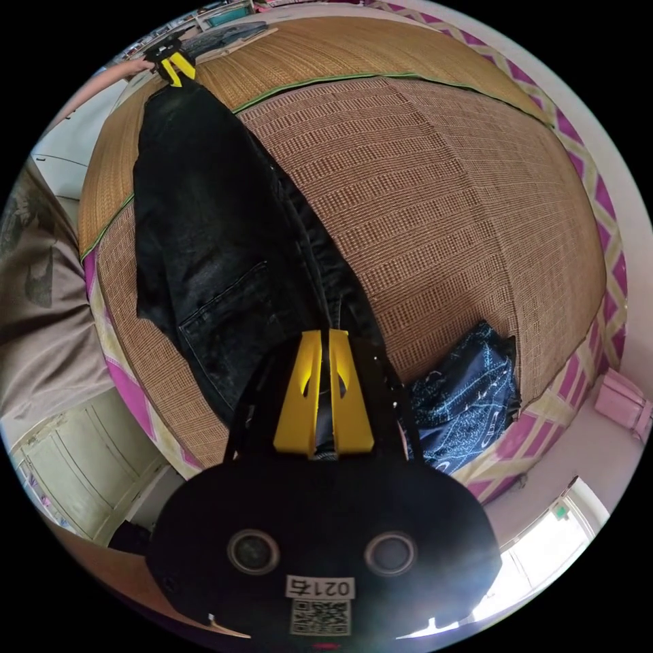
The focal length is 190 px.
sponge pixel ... not found
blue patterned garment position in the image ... (469, 400)
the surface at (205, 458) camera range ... 34.1 cm
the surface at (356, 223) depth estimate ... 23.5 cm
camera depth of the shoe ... not visible
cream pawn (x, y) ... not found
